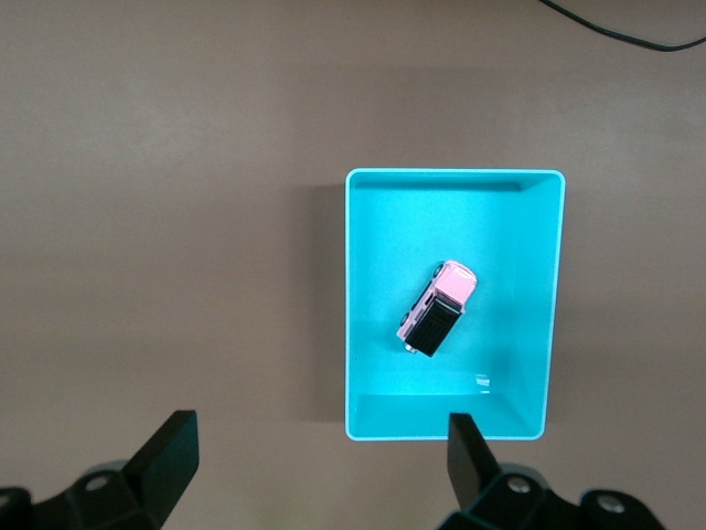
Advance the TCP 30 in along its approach direction: would it remain short of the pink jeep toy? (Y/N)
Answer:
N
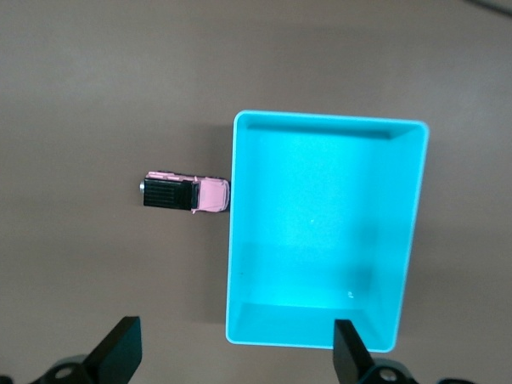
Advance the TCP 8 in along its approach direction: would it remain short of the turquoise bin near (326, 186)? (Y/N)
Answer:
Y
